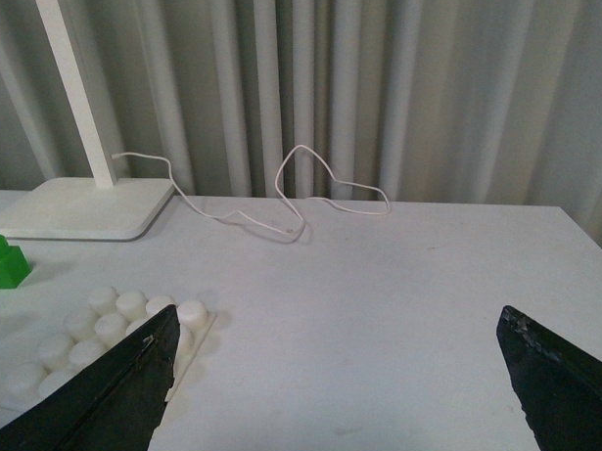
In terms of distance from the camera, does the spot at (354,107) exceed the spot at (328,266)? -> Yes
The spot at (328,266) is how far from the spot at (20,129)? -> Estimated: 56.6 centimetres.
Distance from camera to the spot at (462,229): does it exceed 70 centimetres? -> No
I'm trying to tell which is farther from the camera, the spot at (348,277) or the spot at (20,129). -> The spot at (20,129) is deeper.
From this vantage point, how far off is the spot at (462,170)? -> Roughly 61.0 centimetres.
